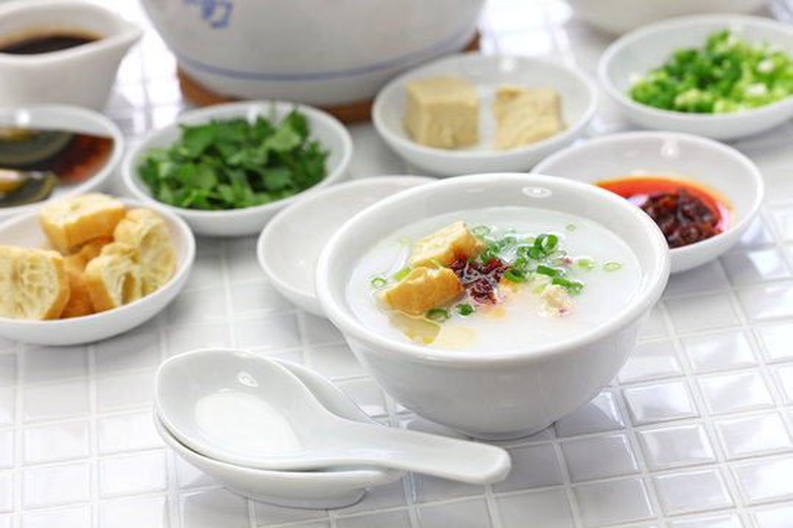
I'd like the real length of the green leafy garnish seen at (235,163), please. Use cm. 8.5
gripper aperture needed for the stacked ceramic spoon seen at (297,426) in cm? 4.8
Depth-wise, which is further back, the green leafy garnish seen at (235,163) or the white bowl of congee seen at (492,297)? green leafy garnish
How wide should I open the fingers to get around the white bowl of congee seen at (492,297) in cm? 12.0
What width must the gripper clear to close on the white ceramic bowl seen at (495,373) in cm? 11.0
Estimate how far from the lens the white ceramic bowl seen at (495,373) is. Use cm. 56.7
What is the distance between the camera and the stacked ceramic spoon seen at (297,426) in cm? 61.5
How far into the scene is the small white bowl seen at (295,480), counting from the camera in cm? 58.6
